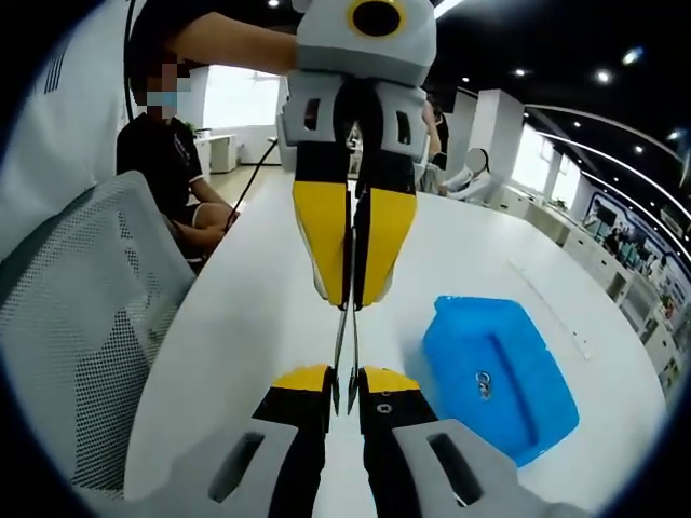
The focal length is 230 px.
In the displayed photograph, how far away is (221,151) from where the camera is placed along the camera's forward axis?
3236mm

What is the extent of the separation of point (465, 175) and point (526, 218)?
1235 mm

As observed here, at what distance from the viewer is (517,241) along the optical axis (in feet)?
1.861

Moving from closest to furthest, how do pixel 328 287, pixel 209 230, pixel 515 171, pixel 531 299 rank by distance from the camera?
pixel 328 287 → pixel 531 299 → pixel 209 230 → pixel 515 171

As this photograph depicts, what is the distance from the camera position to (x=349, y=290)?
0.278 feet

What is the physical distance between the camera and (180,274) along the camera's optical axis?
223 millimetres

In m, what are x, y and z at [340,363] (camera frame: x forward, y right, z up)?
(0.186, -0.006, -0.086)

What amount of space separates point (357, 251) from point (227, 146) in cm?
431.2

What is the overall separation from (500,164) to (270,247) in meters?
4.563

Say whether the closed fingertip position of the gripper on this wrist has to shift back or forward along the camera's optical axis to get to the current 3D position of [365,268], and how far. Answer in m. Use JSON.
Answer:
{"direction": "back", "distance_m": 0.041}

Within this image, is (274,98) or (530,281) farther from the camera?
(274,98)

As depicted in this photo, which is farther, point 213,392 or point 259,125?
point 259,125

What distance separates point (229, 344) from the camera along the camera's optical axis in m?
0.177

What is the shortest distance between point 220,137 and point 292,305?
13.610 feet

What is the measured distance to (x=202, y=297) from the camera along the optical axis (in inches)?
8.47

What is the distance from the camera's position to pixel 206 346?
0.551 ft

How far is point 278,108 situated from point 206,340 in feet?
15.161

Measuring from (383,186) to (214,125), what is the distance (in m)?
5.070

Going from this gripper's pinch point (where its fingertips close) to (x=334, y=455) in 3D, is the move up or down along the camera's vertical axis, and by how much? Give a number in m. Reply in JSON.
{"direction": "down", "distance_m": 0.070}

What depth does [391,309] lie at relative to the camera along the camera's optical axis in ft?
0.831

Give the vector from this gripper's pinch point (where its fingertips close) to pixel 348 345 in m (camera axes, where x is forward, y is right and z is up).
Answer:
(0.077, -0.003, -0.014)

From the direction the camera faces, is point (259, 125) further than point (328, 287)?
Yes

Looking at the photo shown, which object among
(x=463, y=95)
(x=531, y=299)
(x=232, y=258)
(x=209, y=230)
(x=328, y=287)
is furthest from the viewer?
(x=463, y=95)

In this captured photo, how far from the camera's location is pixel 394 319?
0.786 ft

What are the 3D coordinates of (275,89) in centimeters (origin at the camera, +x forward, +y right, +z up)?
(321.9, -135.6, 332.5)

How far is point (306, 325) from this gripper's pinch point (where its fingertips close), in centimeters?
10.0

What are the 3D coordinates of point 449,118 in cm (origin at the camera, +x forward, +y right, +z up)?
(352.4, 203.6, 291.4)
